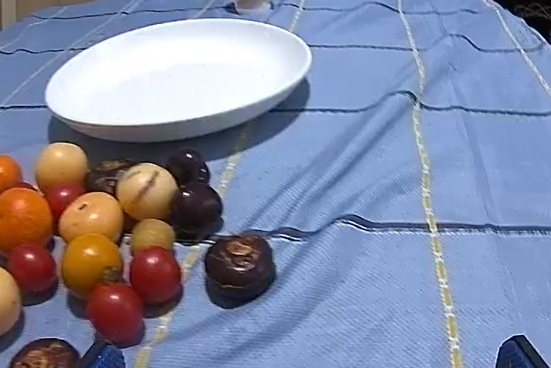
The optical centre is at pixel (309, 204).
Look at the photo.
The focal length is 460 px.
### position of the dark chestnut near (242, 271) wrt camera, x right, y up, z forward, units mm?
(-37, -30, 237)

